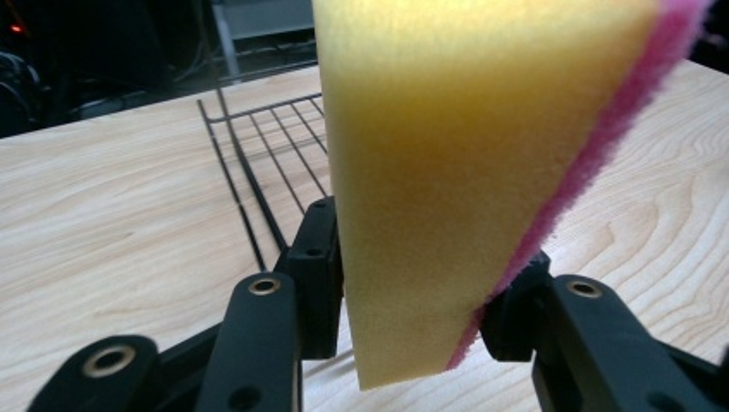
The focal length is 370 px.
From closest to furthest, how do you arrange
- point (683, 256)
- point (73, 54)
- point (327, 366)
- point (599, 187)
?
point (327, 366) → point (683, 256) → point (599, 187) → point (73, 54)

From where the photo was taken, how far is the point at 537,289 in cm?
7.5

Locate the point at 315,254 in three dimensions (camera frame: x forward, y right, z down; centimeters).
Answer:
(7.9, -1.0, 1.0)

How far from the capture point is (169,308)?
0.22 meters

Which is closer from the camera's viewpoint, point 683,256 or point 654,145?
point 683,256

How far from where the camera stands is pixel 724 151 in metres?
0.32

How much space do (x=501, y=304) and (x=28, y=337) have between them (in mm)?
254

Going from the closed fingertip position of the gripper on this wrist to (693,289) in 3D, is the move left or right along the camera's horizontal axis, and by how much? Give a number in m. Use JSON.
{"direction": "right", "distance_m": 0.192}

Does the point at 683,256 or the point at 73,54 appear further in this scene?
the point at 73,54

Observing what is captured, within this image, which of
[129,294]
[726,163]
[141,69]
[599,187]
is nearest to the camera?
[129,294]

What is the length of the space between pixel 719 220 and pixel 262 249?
1.065ft

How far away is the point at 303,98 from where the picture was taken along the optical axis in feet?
1.04

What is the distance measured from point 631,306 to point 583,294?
19.5cm

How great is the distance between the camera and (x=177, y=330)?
208 millimetres

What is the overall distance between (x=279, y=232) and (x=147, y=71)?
1386 millimetres

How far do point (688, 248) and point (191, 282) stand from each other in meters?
0.33

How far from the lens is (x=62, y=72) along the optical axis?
1.43 metres

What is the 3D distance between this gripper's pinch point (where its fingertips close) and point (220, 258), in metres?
0.17

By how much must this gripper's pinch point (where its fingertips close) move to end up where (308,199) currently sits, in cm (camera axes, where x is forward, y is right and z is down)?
(16.7, -5.1, -1.1)

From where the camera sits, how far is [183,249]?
0.25 meters

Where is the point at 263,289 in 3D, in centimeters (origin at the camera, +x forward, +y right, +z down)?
(7.2, -1.9, 1.6)

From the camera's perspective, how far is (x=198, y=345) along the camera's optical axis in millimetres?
65

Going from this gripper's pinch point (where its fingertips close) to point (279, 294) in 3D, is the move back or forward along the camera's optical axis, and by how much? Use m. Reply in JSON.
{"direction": "back", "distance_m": 0.044}

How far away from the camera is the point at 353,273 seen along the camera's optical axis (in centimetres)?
6.2

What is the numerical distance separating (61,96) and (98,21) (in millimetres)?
353

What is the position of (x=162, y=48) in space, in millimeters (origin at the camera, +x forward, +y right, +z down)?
(1235, -670, -525)

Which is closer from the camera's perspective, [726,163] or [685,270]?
[685,270]
